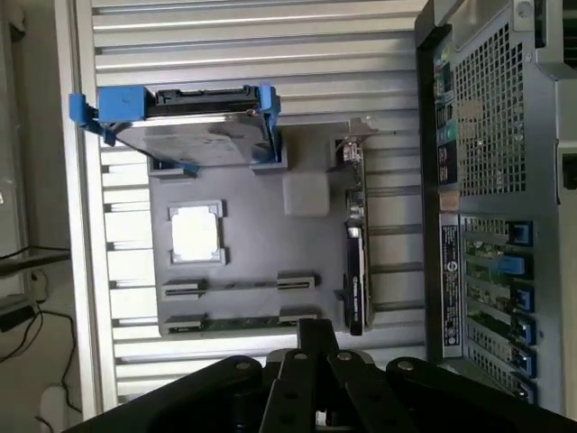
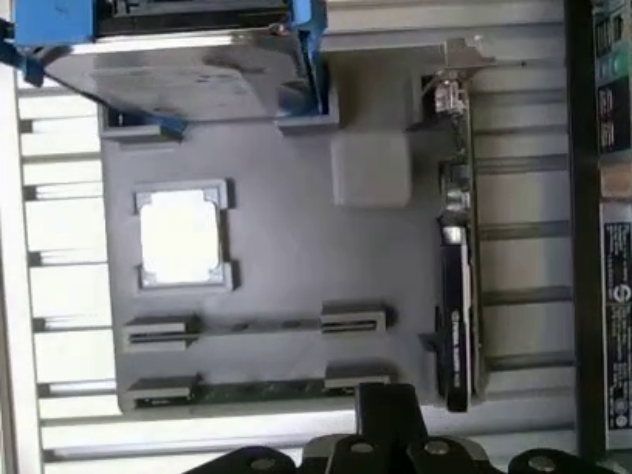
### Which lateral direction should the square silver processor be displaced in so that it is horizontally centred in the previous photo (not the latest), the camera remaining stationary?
Right

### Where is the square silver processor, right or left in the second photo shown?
Left

